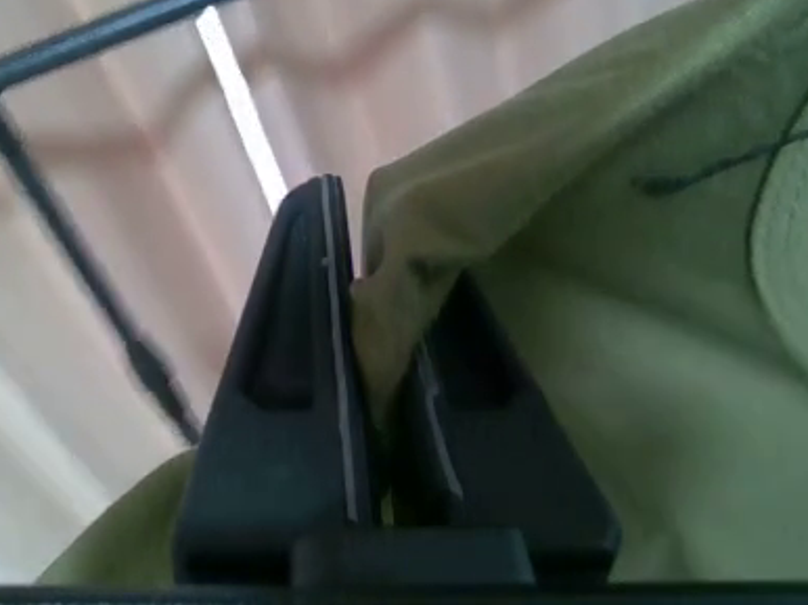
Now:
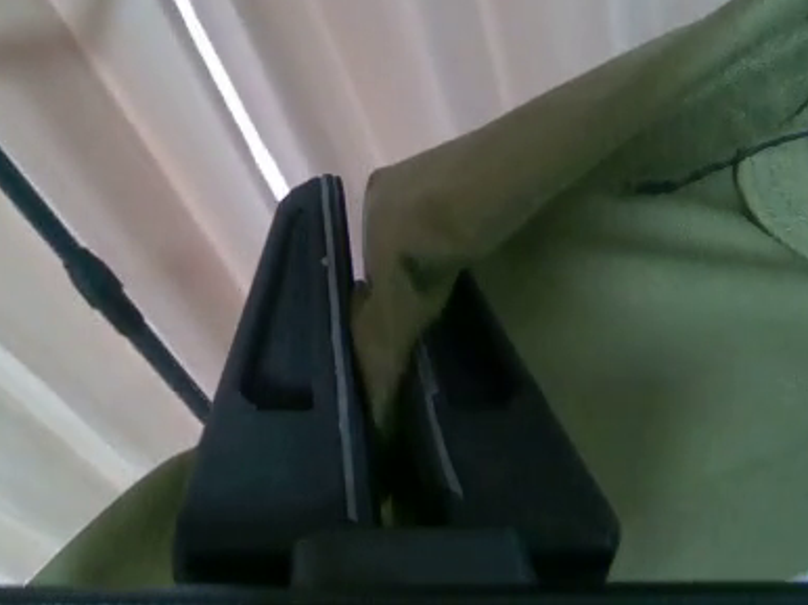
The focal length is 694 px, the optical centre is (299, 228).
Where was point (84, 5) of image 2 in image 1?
[160, 118]
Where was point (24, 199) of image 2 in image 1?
[97, 290]
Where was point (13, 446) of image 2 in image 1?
[31, 517]
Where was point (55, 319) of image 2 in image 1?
[92, 395]
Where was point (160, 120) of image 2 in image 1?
[214, 218]
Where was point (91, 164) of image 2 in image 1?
[146, 254]
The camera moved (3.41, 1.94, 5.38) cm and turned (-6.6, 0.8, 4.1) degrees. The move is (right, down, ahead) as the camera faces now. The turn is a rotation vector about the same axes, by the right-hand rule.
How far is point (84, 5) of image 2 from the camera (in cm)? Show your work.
In image 1: (160, 118)
Lens distortion: small
Without the rotation = (160, 118) rotated by (6.6, -0.8, -4.1) degrees = (136, 45)
Shift in x = 136 − 84 = 52 px
Pixels from centre = 136 − 299 = -163 px
Depth = (focal length × move right − pixels from centre × move ahead) ÷ shift = (694 × 3.41 − (-163) × 5.38) ÷ 52 = (2366.54 − (-876.94)) ÷ 52 = 3243.48 ÷ 52 = 62.4 cm
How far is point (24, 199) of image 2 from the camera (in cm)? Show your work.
In image 1: (97, 290)
Lens distortion: small
Without the rotation = (97, 290) rotated by (6.6, -0.8, -4.1) degrees = (90, 225)
Shift in x = 90 − 24 = 66 px
Pixels from centre = 90 − 299 = -209 px
Depth = (focal length × move right − pixels from centre × move ahead) ÷ shift = (694 × 3.41 − (-209) × 5.38) ÷ 66 = (2366.54 − (-1124.42)) ÷ 66 = 3490.96 ÷ 66 = 52.9 cm
